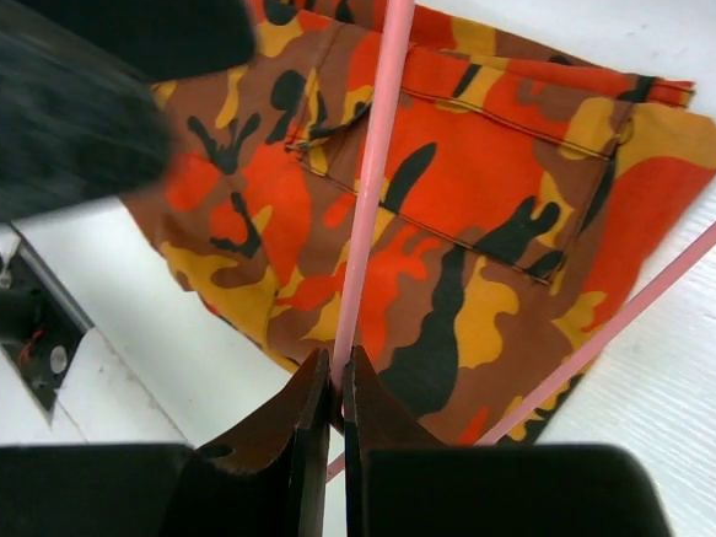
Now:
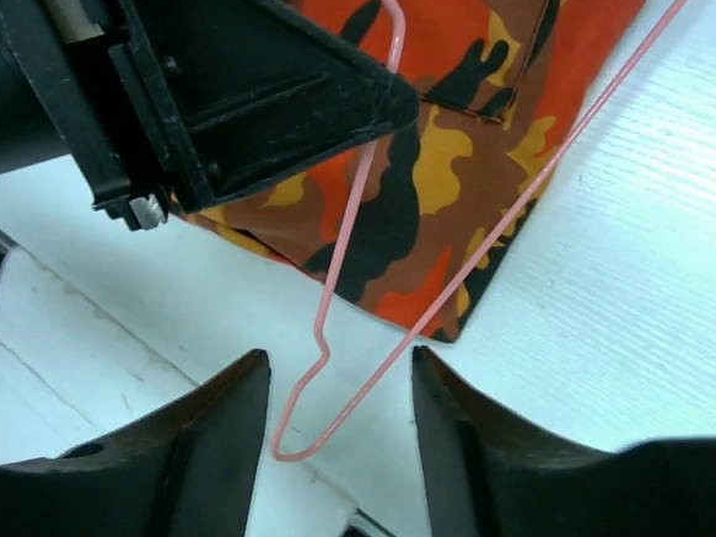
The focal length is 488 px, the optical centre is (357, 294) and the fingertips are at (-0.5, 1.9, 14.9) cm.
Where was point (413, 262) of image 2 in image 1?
[447, 418]
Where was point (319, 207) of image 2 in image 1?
[357, 344]
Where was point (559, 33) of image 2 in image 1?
[613, 206]
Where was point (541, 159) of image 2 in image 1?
[588, 334]
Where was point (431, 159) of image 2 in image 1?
[475, 310]
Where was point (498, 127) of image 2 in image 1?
[545, 289]
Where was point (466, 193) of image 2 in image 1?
[507, 353]
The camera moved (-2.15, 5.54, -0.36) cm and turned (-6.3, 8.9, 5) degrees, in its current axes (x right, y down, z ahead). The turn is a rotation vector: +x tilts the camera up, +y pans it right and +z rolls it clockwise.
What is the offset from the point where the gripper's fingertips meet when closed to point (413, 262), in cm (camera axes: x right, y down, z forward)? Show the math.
Same point in image 1: (447, 418)
Lens distortion: small
With the camera's turn undone = (447, 418) rotated by (6.3, -8.9, -5) degrees = (377, 356)
Shift in y = 356 − 262 = 94 px
Pixels from centre = 356 − 294 = 62 px
Depth = (focal length × move down − pixels from centre × move ahead) ÷ shift = (488 × 5.54 − 62 × (-0.36)) ÷ 94 = (2703.52 − (-22.32)) ÷ 94 = 2725.84 ÷ 94 = 29.0 cm
Right of the camera = (x − centre x) × depth ÷ focal length = (413 − 357) × 29.0 ÷ 488 = 3.3 cm
Down from the camera = (y − centre y) × depth ÷ focal length = (262 − 294) × 29.0 ÷ 488 = -1.9 cm
Offset = (right, down, depth) − fingertips = (3.3, -1.9, 29.0) − (-0.5, 1.9, 14.9) = (3.8, -3.8, 14.1) cm
Is that point where the fingertips would close? no
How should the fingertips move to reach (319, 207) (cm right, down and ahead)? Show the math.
Same point in image 1: (357, 344)
Lens distortion: small
With the camera's turn undone = (357, 344) rotated by (6.3, -8.9, -5) degrees = (283, 294)
Shift in y = 294 − 207 = 87 px
Pixels from centre = 294 − 294 = 0 px
Depth = (focal length × move down − pixels from centre × move ahead) ÷ shift = (488 × 5.54 − 0 × (-0.36)) ÷ 87 = (2703.52 − 0) ÷ 87 = 2703.52 ÷ 87 = 31.1 cm
Right of the camera = (x − centre x) × depth ÷ focal length = (319 − 357) × 31.1 ÷ 488 = -2.4 cm
Down from the camera = (y − centre y) × depth ÷ focal length = (207 − 294) × 31.1 ÷ 488 = -5.5 cm
Offset = (right, down, depth) − fingertips = (-2.4, -5.5, 31.1) − (-0.5, 1.9, 14.9) = (-1.9, -7.4, 16.2) cm
Is that point where the fingertips would close? no
